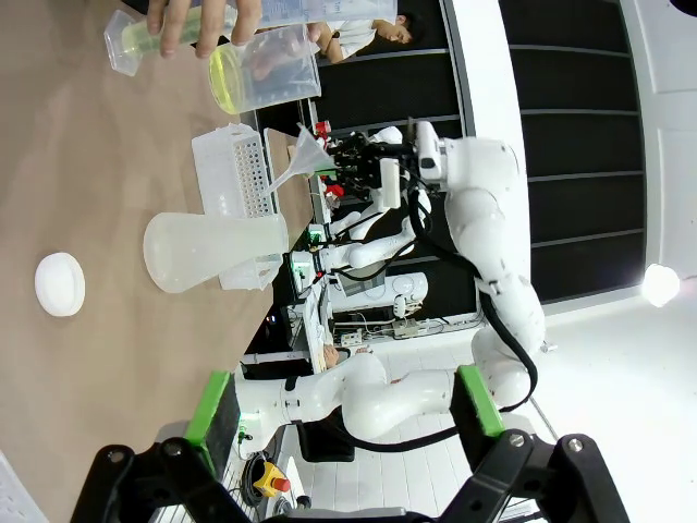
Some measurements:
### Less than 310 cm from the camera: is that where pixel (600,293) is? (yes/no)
no

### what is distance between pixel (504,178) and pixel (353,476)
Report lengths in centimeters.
approx. 313 cm

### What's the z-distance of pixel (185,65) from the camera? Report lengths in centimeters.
approx. 58 cm

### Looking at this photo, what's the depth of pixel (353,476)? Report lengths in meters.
approx. 3.06 m

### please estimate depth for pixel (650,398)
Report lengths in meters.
approx. 2.88 m

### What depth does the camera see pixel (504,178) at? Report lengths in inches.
approx. 24 in

